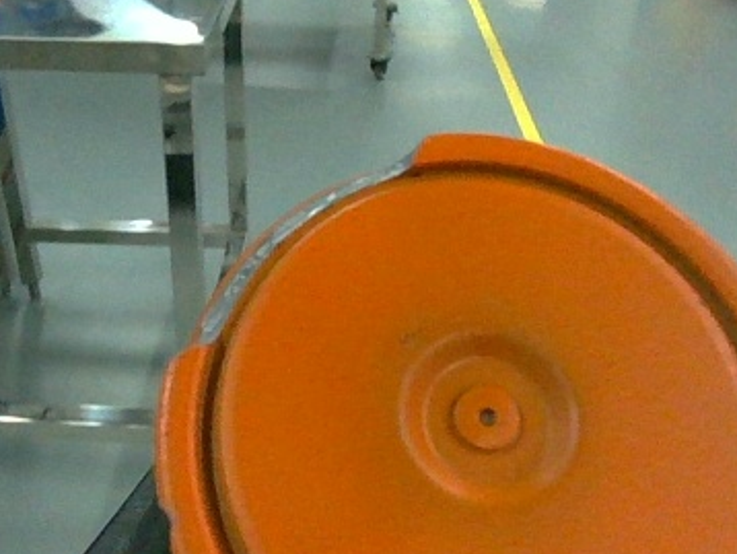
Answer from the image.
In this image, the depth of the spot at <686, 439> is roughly 68 mm.
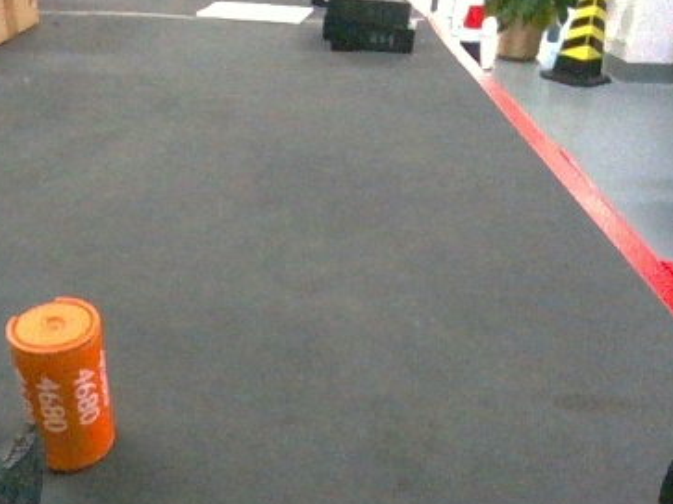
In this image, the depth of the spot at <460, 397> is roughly 464 mm.
